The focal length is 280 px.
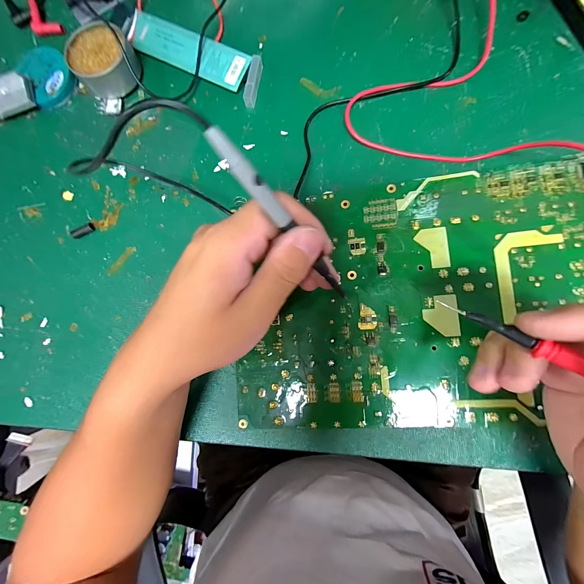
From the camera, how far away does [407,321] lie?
22.1cm

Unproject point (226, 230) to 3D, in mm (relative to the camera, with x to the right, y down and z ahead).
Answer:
(-33, -32, 141)

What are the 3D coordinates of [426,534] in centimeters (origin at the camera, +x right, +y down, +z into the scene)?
(14.5, 26.2, 29.8)

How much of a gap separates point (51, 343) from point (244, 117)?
310 millimetres

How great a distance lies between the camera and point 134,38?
0.298 metres

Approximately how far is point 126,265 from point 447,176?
1.029 ft

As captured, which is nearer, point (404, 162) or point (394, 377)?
point (394, 377)

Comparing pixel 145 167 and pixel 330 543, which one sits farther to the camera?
pixel 145 167

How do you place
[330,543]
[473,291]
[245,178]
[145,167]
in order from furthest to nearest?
[145,167]
[330,543]
[473,291]
[245,178]

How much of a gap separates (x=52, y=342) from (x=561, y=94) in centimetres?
56.6

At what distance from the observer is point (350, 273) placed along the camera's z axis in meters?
0.232

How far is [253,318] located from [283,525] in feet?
0.813

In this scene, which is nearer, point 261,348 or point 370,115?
point 261,348

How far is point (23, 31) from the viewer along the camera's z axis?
31.6 cm

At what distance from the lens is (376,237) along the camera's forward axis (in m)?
0.230

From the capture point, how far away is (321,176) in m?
0.278

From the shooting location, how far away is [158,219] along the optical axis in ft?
0.956

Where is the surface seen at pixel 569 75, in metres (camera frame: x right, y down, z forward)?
(0.270, -0.211, 0.268)

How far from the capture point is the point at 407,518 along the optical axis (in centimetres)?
30.3

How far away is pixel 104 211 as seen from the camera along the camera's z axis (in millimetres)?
292

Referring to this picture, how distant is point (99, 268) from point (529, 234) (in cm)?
38.8

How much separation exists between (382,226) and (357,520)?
0.302 m

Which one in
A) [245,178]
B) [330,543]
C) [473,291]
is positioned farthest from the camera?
[330,543]
